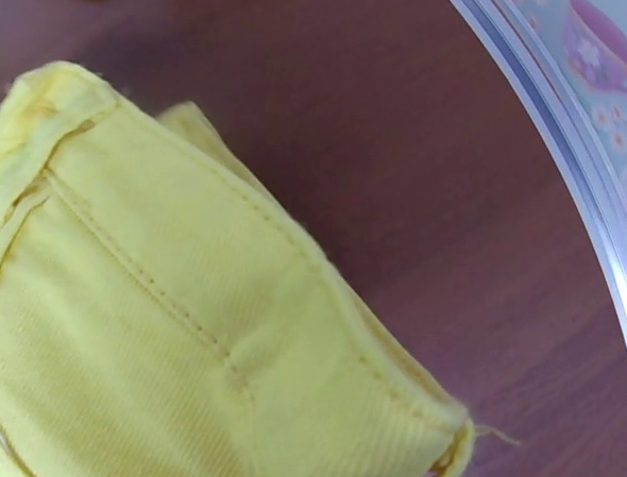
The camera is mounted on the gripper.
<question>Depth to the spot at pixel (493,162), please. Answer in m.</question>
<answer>0.170</answer>
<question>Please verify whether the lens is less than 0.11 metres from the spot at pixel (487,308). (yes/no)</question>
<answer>No.</answer>
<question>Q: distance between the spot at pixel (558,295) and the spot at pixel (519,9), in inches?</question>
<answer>7.3</answer>
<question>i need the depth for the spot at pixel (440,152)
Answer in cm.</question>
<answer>16.9</answer>
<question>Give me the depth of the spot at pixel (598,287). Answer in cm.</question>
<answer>16.9</answer>
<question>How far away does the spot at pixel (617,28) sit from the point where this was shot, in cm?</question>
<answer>17.0</answer>
